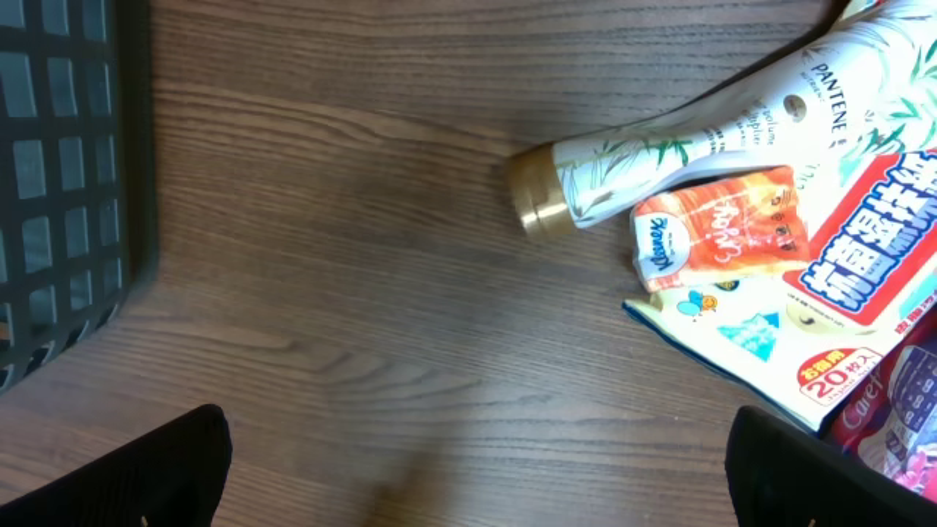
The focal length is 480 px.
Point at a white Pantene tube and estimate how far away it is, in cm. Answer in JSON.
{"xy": [785, 117], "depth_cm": 20.2}
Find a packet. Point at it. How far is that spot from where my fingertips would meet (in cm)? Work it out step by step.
Where the fingertips would meet: at (465, 433), depth ≈ 9.5 cm
Packet: at (721, 232), depth ≈ 23.3 cm
Forward = object depth − fingertip depth = 23.3 − 9.5 = 13.8 cm
Right of the fingertips ≈ 12.5 cm
Down from the fingertips ≈ -5.0 cm
Distance = √(forward² + right² + down²) = √(13.8² + 12.5² + (-5.0)²) = 19.3 cm
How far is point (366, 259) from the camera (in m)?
0.31
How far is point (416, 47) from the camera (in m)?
0.27
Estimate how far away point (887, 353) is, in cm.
24.9
